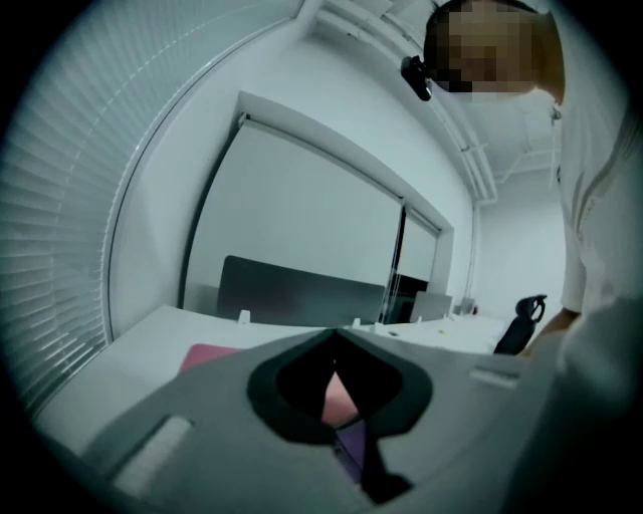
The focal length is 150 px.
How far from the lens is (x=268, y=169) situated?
0.743 m

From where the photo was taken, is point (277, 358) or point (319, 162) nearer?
point (277, 358)

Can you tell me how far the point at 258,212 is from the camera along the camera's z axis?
0.731m

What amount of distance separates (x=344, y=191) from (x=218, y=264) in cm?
87.1

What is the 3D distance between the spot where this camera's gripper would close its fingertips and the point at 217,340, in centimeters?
48.5

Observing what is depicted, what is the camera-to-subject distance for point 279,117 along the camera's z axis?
694 mm

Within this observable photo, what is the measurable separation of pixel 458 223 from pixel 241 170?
8.104 feet

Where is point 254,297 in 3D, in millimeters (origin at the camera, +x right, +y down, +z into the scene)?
(-279, 164, 550)

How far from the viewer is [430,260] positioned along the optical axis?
5.375ft

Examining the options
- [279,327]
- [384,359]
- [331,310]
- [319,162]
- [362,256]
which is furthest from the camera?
[362,256]

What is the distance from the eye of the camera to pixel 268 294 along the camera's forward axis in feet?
1.888

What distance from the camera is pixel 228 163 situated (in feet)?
2.091

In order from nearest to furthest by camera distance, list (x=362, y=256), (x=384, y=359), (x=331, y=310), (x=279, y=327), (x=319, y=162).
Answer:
1. (x=384, y=359)
2. (x=279, y=327)
3. (x=331, y=310)
4. (x=319, y=162)
5. (x=362, y=256)

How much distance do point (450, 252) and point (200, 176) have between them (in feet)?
7.793

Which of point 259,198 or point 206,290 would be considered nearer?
point 206,290

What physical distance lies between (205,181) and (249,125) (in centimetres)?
41.7

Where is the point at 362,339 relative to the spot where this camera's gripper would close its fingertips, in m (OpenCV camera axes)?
(0.014, -0.001, -0.025)

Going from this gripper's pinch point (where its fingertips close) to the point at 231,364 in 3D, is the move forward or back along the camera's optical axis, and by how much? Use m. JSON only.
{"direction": "back", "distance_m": 0.053}

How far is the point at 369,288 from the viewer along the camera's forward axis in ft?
2.685

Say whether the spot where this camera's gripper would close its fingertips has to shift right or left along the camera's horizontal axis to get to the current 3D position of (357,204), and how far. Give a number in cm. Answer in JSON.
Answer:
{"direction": "right", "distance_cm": 21.2}

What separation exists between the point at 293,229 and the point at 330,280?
35.3cm

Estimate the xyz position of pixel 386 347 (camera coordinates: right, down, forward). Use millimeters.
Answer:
(33, 51, 74)

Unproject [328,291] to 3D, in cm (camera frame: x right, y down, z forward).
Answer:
(0.9, 16.8, 69.7)

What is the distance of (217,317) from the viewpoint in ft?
1.653

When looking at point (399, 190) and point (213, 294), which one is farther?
point (399, 190)

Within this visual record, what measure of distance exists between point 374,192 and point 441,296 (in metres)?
1.167

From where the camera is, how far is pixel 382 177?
1.081 meters
